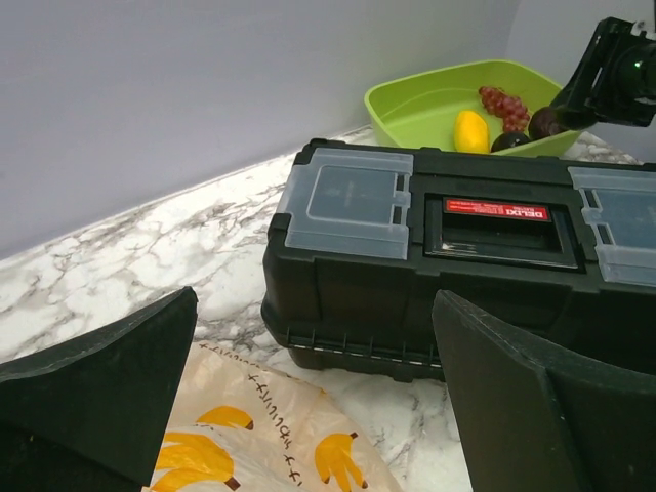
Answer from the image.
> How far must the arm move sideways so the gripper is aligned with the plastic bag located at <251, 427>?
left by 2.5 in
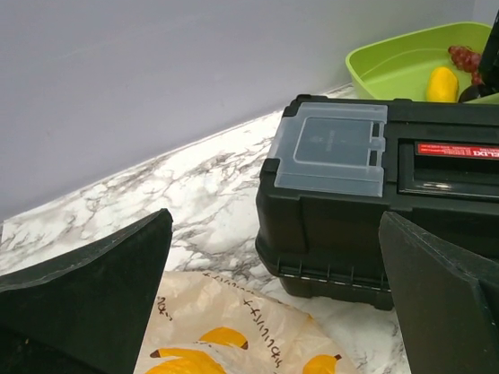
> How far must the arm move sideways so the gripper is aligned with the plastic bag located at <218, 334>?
left by 2.5 in
